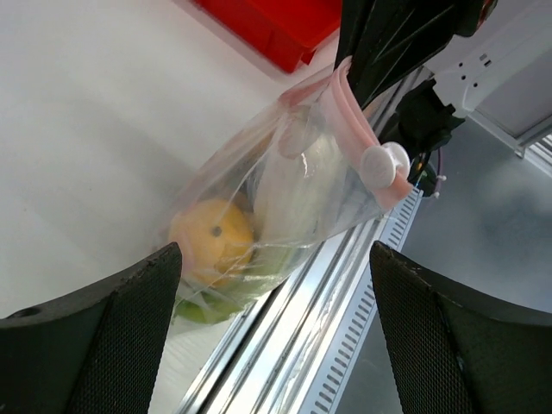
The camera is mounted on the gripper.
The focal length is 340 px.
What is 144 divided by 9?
It's 16.
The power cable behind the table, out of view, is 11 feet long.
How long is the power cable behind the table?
The power cable behind the table is 11 feet long.
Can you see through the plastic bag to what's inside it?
Yes, the bag is clear enough to see things inside it.
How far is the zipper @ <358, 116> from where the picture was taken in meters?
0.130 m
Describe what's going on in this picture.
A black robotic gripper at the top is touching the pink-edged opening of a plastic bag, which holds a round orange object and something green. The bag lies across the edge of a white table with a metal rail, and two dark gripper fingers show at the bottom of the view. A plastic bin sits near the top, and a grey floor is visible on the right.
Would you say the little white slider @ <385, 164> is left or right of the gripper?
right
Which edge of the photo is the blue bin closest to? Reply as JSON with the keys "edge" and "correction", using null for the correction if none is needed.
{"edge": "top", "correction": "The bin is red, not blue."}
